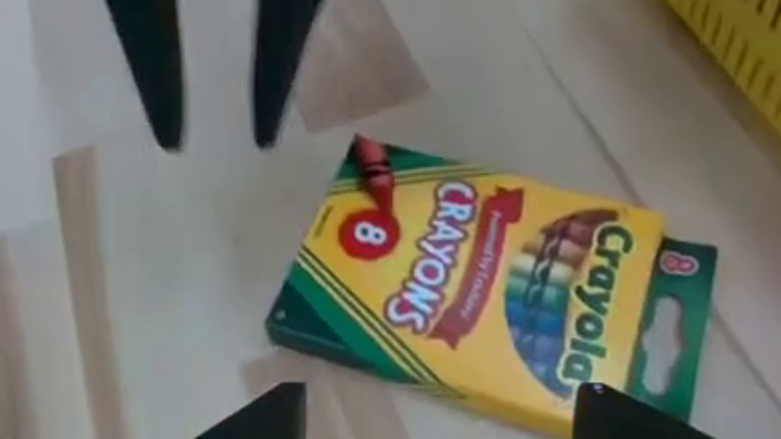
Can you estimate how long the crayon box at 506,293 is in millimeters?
113

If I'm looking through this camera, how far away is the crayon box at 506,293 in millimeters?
180

